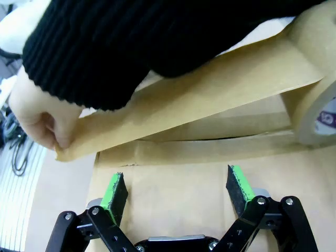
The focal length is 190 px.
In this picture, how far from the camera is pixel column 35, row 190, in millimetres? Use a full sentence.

Along the camera's viewing axis, pixel column 35, row 190 is 297 mm out.

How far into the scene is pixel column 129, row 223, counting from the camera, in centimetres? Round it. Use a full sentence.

Relative to the camera, pixel column 129, row 223 sits at a depth of 14 cm.

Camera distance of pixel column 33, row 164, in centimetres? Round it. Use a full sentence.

Pixel column 33, row 164 appears at a camera distance of 51 cm.

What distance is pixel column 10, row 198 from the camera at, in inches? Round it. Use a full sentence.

In this image, the depth of pixel column 10, row 198 is roughly 18 in.

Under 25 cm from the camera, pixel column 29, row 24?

nope

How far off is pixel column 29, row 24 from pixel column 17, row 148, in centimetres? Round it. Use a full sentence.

The segment joining pixel column 17, row 148 and pixel column 29, row 24 has a length of 46 cm.

